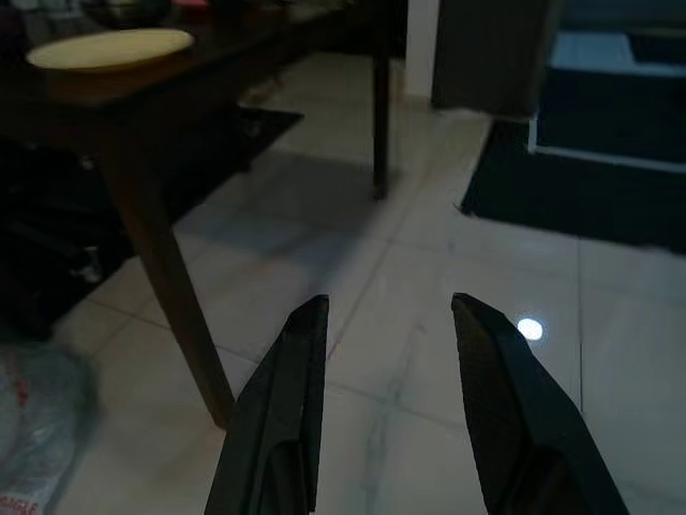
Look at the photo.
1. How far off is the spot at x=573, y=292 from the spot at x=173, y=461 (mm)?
1037 mm
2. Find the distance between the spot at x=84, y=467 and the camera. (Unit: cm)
87.3 cm
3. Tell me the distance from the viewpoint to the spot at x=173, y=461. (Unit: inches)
34.1 in
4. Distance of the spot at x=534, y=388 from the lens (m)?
0.074 m
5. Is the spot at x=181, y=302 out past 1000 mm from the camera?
no
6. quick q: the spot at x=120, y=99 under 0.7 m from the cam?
yes
